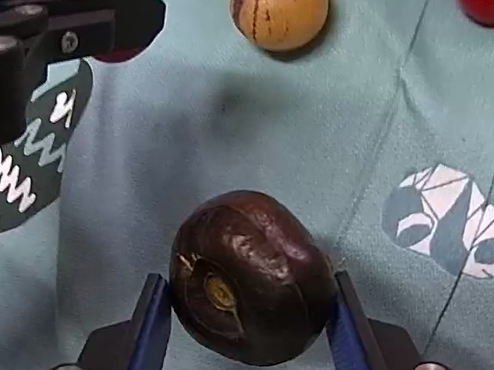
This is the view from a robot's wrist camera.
Q1. Give your best guess for how wide the dark brown wrinkled fruit is. Round it.
A1. 4 centimeters

Q2. Can you tell how far the dark brown wrinkled fruit is from the camera? Round it.
A2. 10 centimeters

